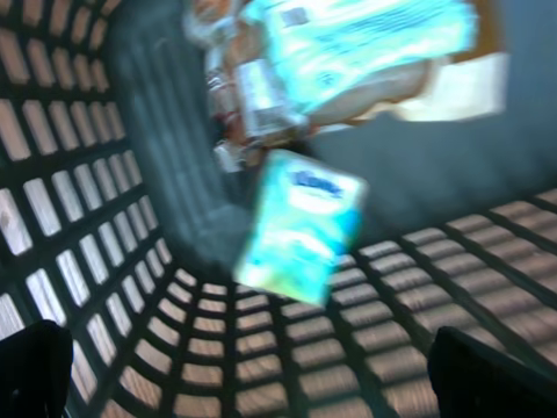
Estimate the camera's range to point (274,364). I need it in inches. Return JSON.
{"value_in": 8.4}
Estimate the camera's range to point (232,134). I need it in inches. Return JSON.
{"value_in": 10.8}
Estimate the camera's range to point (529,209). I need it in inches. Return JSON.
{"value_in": 11.8}
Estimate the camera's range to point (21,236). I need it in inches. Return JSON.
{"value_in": 5.7}
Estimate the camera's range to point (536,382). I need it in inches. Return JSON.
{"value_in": 2.7}
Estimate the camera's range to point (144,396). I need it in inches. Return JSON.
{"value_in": 7.2}
